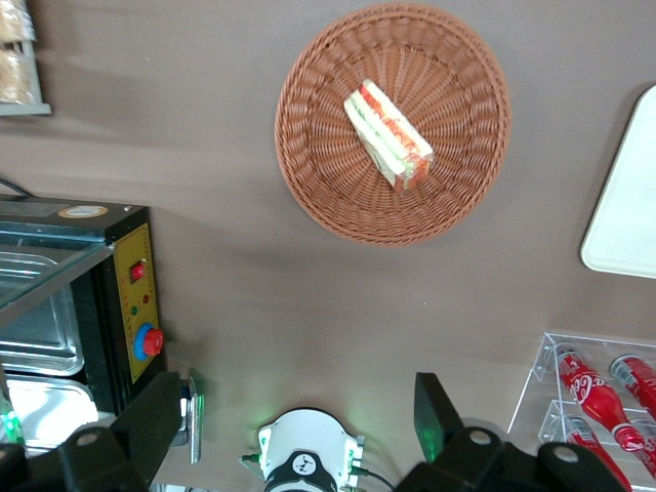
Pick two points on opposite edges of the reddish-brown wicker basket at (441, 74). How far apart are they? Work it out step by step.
True size ≈ 28.9 cm
Edge pixels: (276, 124), (509, 124)
Size in the image = 509 - 276 = 233 px
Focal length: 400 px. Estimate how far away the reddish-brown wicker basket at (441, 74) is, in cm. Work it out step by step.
Distance from the camera = focal length * true size / size in the image = 400 * 28.9 / 233 = 49.6 cm
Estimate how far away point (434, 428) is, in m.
0.119
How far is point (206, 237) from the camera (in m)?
0.626
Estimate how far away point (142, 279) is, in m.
0.608
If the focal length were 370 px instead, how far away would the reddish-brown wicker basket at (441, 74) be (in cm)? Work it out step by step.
Distance from the camera = focal length * true size / size in the image = 370 * 28.9 / 233 = 45.9 cm
